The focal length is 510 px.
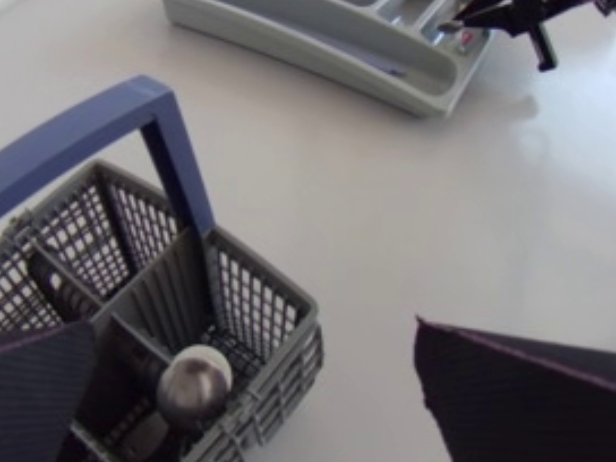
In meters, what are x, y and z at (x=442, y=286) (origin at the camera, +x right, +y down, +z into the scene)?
(0.099, 0.041, 0.367)

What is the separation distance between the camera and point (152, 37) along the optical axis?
0.535 meters

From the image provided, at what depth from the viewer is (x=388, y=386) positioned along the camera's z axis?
32.1cm

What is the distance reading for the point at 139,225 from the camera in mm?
281

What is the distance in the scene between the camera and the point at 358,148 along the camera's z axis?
1.458 ft

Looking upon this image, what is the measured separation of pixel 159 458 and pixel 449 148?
34.8cm

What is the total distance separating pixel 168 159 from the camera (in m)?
0.192

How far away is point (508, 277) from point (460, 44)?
0.994 ft

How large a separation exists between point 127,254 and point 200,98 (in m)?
0.216

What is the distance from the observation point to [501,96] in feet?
1.650

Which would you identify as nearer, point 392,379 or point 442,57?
point 392,379

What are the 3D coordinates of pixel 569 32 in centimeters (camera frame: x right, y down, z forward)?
(36.6, -26.2, 60.3)

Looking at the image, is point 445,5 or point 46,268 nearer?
point 46,268

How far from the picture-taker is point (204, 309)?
0.970ft

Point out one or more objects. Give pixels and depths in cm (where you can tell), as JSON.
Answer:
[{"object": "blue handle", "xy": [14, 195], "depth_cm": 12.8}, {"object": "organizer", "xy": [229, 7]}]

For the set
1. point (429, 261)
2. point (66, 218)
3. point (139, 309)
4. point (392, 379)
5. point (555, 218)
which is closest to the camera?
point (139, 309)

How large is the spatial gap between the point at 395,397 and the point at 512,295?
0.123 m

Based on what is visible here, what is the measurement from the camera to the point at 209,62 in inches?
19.96
